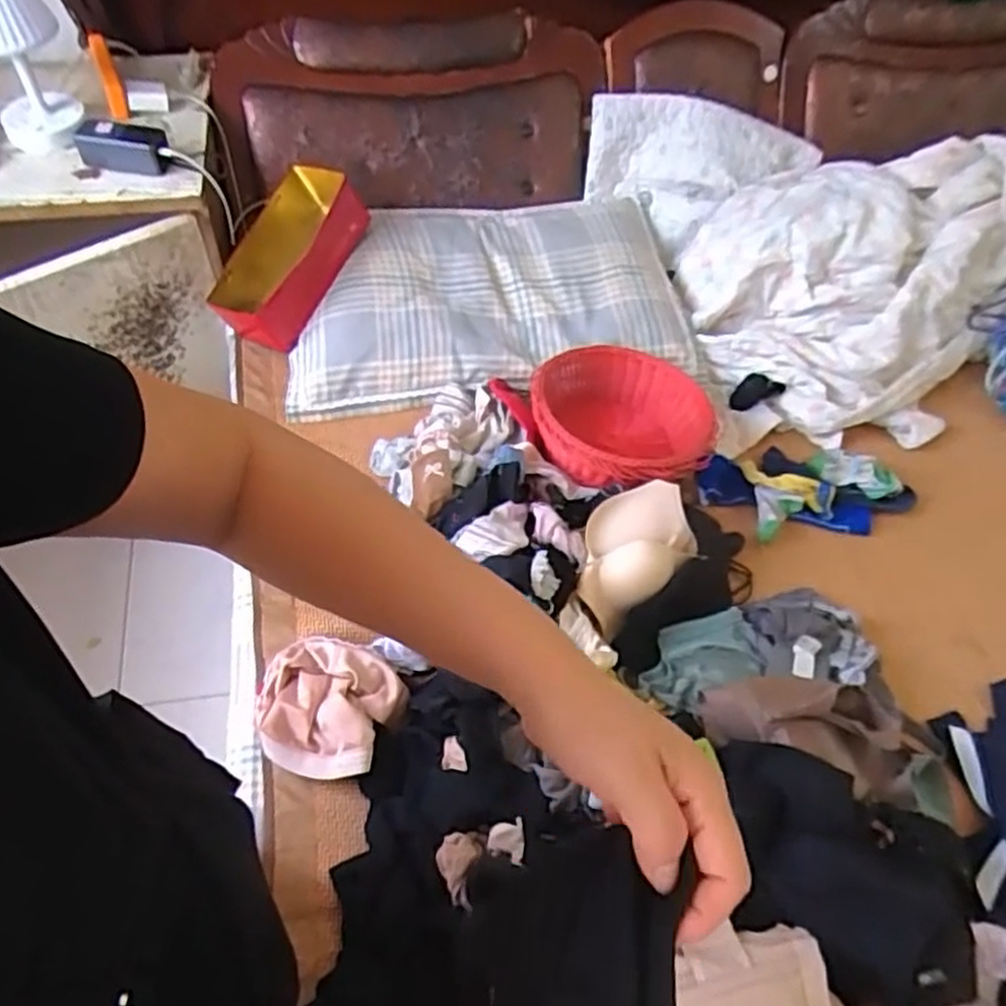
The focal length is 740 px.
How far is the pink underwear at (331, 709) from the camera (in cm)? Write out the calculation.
Edge pixels: (255, 708), (402, 708)
True size ≈ 17.8 cm
Size in pixels = 402 - 255 = 147 px
Depth = focal length × true size / size in pixels = 740 × 17.8 / 147 = 89.6 cm
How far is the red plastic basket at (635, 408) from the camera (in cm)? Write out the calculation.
Edge pixels: (531, 417), (717, 417)
True size ≈ 29.0 cm
Size in pixels = 717 - 531 = 186 px
Depth = focal length × true size / size in pixels = 740 × 29.0 / 186 = 115.4 cm
